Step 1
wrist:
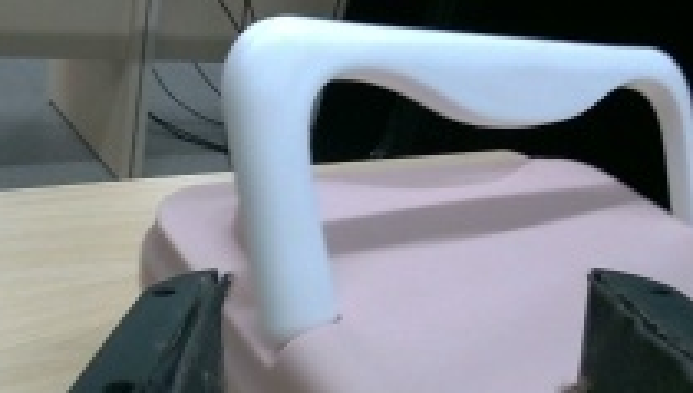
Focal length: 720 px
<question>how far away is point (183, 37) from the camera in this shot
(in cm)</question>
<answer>170</answer>
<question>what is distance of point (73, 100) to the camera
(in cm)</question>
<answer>198</answer>
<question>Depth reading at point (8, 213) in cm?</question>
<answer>45</answer>
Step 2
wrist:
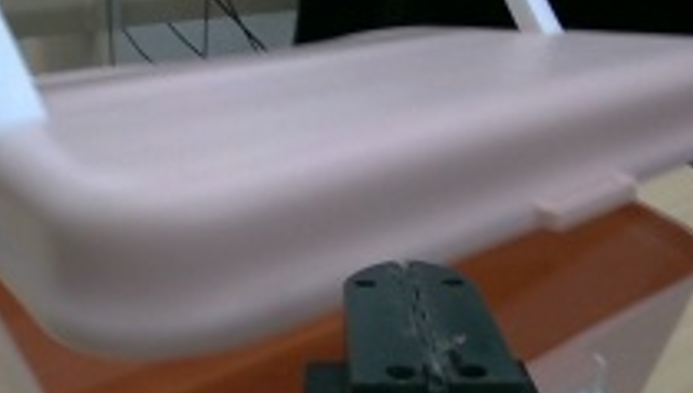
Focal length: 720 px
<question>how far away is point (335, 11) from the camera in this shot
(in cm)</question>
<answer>157</answer>
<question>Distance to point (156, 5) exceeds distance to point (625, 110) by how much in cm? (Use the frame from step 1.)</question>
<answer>36</answer>
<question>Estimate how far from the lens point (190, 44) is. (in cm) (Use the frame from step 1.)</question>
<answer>172</answer>
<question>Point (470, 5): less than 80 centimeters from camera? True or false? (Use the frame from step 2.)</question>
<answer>False</answer>
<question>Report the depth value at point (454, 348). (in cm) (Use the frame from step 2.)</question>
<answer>8</answer>
